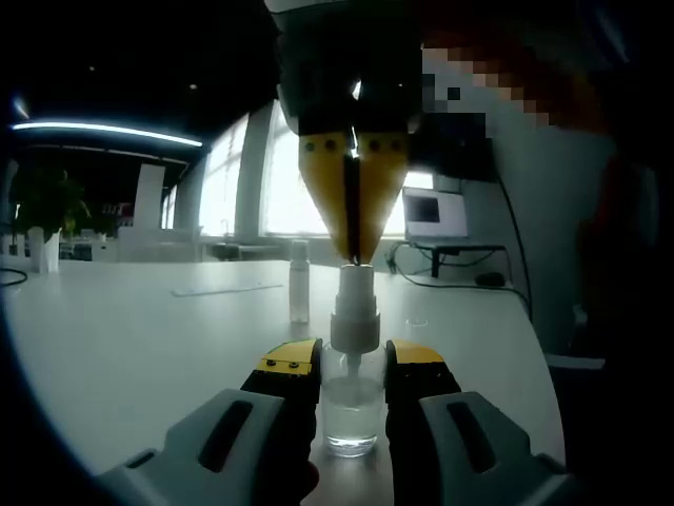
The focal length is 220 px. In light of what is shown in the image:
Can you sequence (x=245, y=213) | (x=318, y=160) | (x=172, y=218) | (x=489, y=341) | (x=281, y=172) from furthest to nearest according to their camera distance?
(x=172, y=218), (x=245, y=213), (x=281, y=172), (x=489, y=341), (x=318, y=160)

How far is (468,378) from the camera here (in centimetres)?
14.7

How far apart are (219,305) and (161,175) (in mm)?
5669

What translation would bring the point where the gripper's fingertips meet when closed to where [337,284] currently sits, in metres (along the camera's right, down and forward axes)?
(-0.016, 0.068, 0.526)

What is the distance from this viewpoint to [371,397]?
0.268 feet

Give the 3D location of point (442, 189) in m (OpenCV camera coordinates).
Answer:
(0.499, -0.274, 1.032)

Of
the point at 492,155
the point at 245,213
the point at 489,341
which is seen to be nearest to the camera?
the point at 489,341

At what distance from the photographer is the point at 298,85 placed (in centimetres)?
8.6

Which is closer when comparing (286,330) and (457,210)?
(286,330)

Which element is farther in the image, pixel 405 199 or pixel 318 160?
pixel 405 199

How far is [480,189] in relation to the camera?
3.189ft

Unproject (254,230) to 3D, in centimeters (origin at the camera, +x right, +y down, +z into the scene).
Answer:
(-99.6, -14.6, 235.3)

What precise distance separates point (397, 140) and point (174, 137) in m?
4.439

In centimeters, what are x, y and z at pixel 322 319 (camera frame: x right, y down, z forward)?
(-3.3, 11.8, 33.0)

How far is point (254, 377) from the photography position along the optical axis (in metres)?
0.069

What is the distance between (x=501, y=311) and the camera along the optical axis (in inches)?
12.64

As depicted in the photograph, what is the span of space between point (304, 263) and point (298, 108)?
24.0 centimetres

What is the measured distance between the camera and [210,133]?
3283 millimetres

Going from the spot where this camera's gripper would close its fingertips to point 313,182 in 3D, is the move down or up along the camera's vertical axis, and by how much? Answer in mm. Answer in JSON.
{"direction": "up", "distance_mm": 79}

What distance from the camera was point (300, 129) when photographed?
0.097 m

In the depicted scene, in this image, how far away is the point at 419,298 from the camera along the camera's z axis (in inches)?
18.36

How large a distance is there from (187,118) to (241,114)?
94.2 centimetres

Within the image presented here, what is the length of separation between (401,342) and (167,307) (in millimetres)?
384

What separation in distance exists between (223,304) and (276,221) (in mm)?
1854

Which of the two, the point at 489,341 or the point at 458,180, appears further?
the point at 458,180

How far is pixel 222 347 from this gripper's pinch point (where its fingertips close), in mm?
164

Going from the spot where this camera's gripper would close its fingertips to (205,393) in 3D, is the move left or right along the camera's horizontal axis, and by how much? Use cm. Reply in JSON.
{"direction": "left", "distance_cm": 10.2}
